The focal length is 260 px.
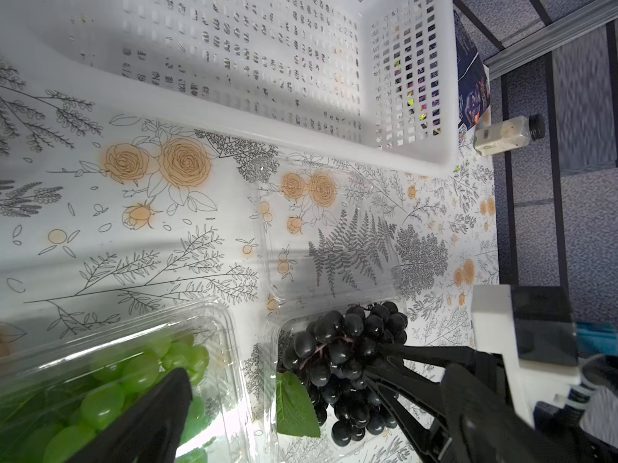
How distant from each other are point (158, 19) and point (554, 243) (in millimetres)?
746

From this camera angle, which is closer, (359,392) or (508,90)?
(359,392)

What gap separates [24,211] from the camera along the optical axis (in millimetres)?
169

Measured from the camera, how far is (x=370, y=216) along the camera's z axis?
34.8 centimetres

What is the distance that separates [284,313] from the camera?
0.880 feet

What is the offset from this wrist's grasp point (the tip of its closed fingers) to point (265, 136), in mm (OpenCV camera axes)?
(-27, -102, 57)

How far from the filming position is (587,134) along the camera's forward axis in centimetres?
50.4

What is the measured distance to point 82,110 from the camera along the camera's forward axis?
7.38 inches

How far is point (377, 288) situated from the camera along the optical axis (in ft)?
1.139

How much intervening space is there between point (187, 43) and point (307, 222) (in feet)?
0.618

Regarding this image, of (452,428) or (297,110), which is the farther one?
(297,110)

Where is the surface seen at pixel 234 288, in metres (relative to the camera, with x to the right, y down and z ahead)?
(-0.068, 0.049, 0.241)

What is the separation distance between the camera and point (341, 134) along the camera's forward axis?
31.8 centimetres

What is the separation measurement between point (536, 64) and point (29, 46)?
82.9cm

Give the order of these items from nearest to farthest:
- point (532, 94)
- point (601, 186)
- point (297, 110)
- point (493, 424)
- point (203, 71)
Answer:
1. point (493, 424)
2. point (203, 71)
3. point (297, 110)
4. point (601, 186)
5. point (532, 94)

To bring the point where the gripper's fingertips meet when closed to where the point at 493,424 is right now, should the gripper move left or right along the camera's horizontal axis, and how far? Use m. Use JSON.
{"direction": "right", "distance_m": 0.047}

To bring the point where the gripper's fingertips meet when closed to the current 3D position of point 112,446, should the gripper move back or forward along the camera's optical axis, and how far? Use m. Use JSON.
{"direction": "back", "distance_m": 0.033}

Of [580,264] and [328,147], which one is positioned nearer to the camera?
[328,147]

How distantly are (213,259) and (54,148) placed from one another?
128mm

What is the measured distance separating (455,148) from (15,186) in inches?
14.31

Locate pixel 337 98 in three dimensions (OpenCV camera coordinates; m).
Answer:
(0.035, -0.153, 0.319)

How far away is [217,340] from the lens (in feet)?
0.756

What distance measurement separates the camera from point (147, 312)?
204mm

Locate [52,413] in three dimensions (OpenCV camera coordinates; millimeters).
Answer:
(-132, 87, 136)

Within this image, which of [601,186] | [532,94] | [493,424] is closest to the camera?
[493,424]

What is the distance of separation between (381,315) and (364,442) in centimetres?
17.9

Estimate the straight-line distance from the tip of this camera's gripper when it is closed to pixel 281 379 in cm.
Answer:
14.4
